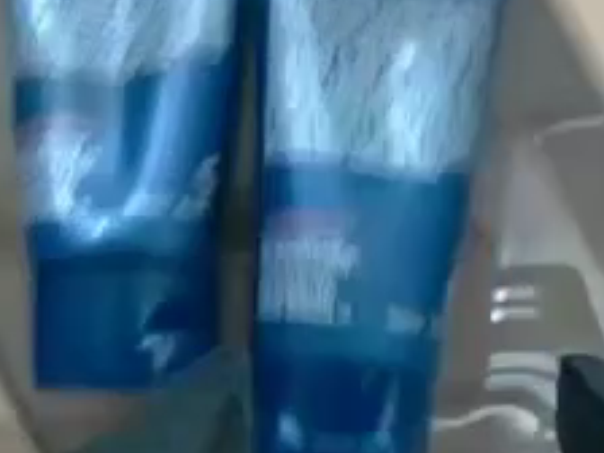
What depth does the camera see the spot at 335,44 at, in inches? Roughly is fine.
6 inches
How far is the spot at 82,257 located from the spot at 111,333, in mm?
13 millimeters
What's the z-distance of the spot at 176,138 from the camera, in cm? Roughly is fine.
15 centimeters
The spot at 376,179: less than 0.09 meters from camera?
no
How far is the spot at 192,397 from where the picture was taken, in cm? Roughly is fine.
9 centimeters
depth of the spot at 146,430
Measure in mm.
81 millimeters
